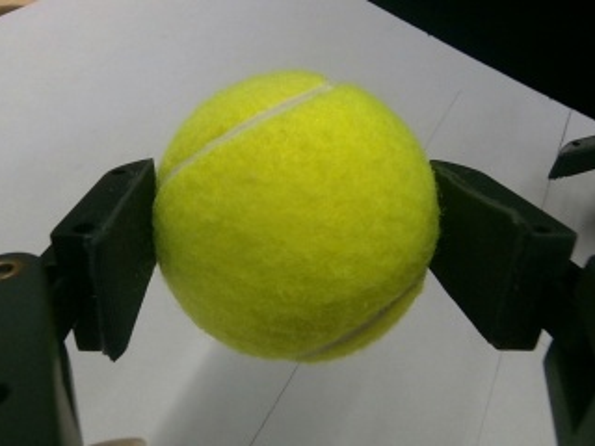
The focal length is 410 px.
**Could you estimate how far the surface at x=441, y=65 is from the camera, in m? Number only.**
0.381

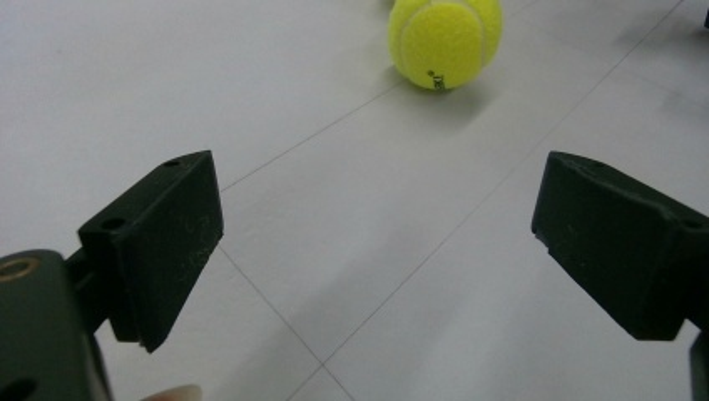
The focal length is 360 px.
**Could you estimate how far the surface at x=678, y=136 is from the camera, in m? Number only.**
0.234

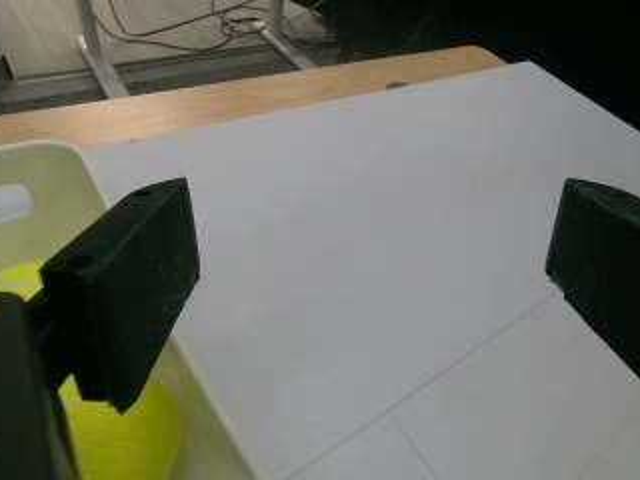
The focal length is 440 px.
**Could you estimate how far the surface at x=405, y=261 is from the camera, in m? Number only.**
0.336

